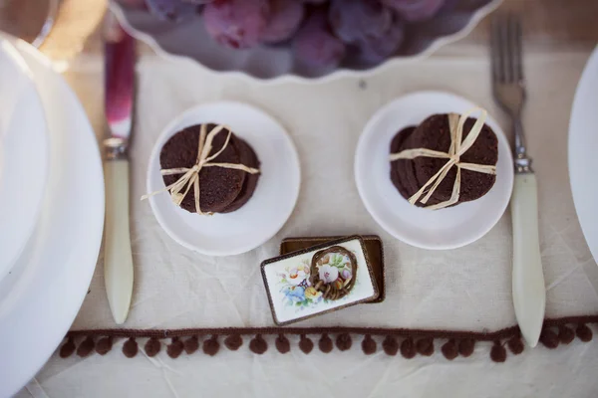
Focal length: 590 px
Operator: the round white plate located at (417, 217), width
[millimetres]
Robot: 95
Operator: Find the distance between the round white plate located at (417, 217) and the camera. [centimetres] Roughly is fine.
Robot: 35
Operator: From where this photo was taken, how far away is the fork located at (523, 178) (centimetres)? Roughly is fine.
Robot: 35
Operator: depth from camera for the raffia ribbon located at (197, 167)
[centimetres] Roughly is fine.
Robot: 32
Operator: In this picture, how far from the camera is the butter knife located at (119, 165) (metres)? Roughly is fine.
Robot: 0.36
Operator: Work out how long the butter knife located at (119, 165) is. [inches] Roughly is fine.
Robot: 7
